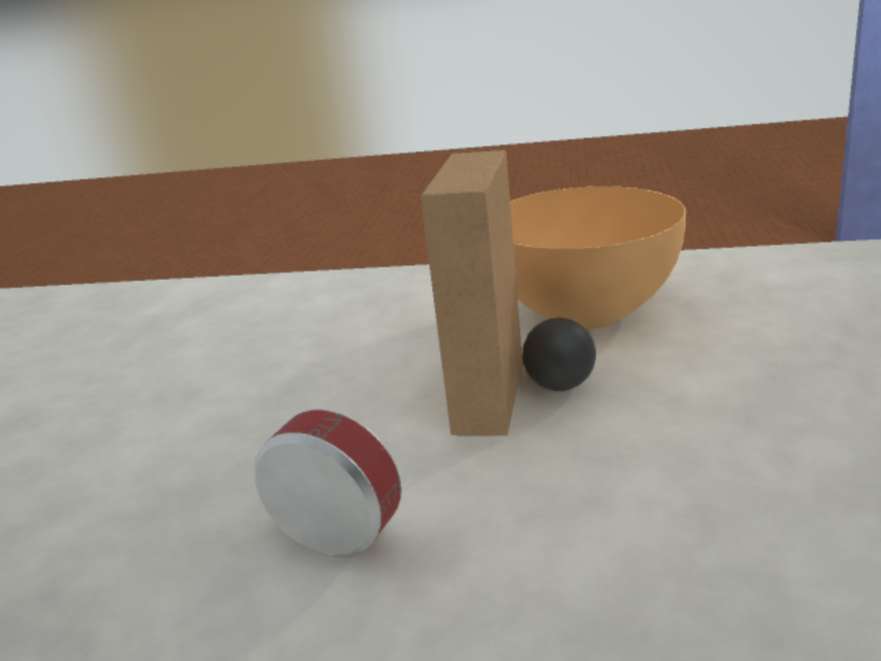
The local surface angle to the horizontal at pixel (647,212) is 83°.
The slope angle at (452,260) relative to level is 90°.
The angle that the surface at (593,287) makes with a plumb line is 17°.
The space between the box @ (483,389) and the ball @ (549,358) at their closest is 0.005 meters.
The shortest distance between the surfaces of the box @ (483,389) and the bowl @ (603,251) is 0.024 meters.
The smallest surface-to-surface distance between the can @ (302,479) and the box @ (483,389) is 0.107 meters.
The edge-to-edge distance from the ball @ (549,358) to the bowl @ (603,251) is 0.034 meters.
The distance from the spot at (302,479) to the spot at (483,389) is 0.158 meters.
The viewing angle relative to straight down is 65°.
